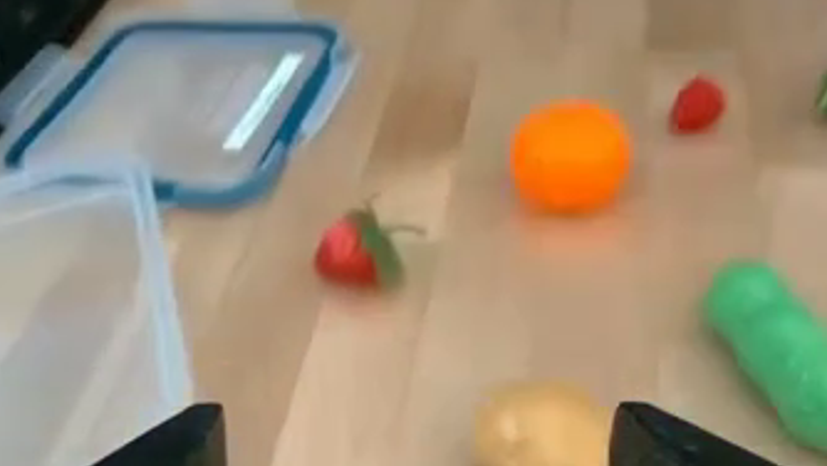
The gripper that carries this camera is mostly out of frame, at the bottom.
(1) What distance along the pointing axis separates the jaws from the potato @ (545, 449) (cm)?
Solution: 12.9 centimetres.
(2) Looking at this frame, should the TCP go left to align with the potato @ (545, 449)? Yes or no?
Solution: No.
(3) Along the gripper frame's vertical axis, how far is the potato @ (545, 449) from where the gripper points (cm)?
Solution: 7.6 centimetres down.
